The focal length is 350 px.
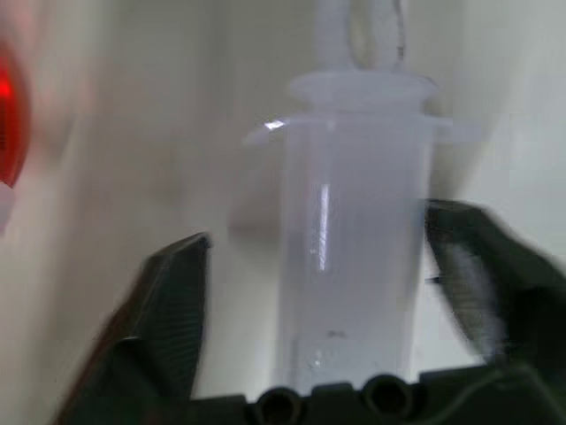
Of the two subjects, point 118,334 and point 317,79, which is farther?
point 317,79

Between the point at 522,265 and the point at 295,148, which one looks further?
the point at 295,148

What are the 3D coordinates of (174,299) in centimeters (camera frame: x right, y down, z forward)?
(-2.3, 1.9, 7.7)

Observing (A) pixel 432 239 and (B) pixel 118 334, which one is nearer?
(B) pixel 118 334

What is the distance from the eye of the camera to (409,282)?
0.303 feet

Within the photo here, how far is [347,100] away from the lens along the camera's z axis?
88mm

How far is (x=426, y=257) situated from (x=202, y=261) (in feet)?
0.214

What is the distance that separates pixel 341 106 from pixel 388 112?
12mm

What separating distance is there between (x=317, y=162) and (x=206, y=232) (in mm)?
36

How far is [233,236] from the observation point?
106 millimetres

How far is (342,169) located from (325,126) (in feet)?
0.037

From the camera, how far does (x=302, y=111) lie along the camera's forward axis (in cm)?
9.8

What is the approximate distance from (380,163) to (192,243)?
0.170ft

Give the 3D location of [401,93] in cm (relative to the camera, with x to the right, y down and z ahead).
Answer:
(3.1, -3.0, 8.9)

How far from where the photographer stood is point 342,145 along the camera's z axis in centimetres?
8.6

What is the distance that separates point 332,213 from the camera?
0.088 metres

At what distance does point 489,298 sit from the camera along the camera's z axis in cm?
7.1

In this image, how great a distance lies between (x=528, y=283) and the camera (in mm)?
65

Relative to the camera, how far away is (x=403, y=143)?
0.087m

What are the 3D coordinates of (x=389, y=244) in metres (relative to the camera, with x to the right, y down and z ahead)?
(0.028, 0.008, 0.088)
